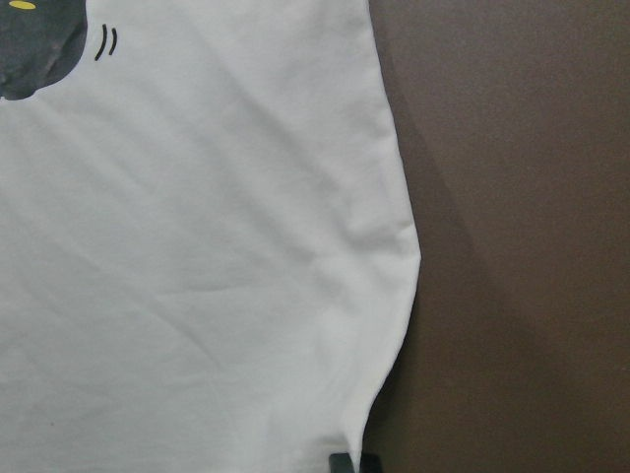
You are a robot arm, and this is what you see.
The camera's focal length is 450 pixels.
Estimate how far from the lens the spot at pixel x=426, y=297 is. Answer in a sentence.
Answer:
The camera is 218 millimetres from the spot at pixel x=426, y=297.
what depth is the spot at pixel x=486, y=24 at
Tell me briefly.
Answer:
Close to 218 millimetres.
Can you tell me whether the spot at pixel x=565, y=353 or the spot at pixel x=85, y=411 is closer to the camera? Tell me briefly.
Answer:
The spot at pixel x=565, y=353, by the look of it.
